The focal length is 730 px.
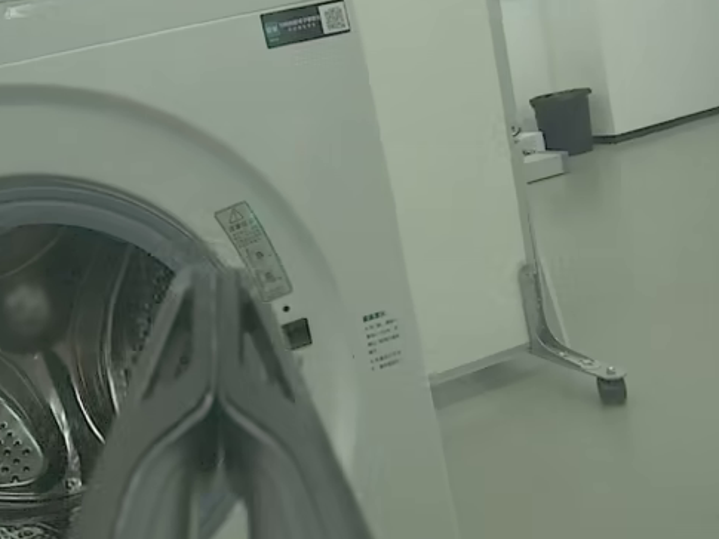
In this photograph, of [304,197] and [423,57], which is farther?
[423,57]

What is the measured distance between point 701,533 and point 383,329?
0.654m

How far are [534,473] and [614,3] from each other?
2763 mm

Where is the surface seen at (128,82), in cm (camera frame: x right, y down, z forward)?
(-15.0, -12.1, 44.9)

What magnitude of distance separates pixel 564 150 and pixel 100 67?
3.125 m

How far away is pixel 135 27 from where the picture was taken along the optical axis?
0.448 meters

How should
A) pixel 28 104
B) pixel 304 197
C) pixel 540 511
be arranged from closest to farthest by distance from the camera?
pixel 28 104
pixel 304 197
pixel 540 511

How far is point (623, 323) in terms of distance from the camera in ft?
5.465

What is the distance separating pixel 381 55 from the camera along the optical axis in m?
1.193

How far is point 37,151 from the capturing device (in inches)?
17.34

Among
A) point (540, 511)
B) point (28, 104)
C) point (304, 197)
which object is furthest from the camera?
point (540, 511)

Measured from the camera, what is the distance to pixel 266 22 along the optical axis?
1.596ft

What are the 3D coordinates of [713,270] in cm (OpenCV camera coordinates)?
(79.4, -0.3, 188.2)

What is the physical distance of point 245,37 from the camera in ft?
1.578

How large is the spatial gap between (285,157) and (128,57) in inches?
5.09

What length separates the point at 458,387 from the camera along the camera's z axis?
4.876 feet

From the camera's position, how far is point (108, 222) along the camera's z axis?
1.538 ft

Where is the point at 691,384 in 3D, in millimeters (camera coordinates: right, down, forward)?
(542, 190, 1383)

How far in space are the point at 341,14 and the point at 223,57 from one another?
3.65 inches

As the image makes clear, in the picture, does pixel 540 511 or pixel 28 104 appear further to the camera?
pixel 540 511

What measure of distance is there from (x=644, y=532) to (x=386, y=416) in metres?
0.592

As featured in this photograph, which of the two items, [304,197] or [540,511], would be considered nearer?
[304,197]

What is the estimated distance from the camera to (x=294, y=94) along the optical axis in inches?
19.84
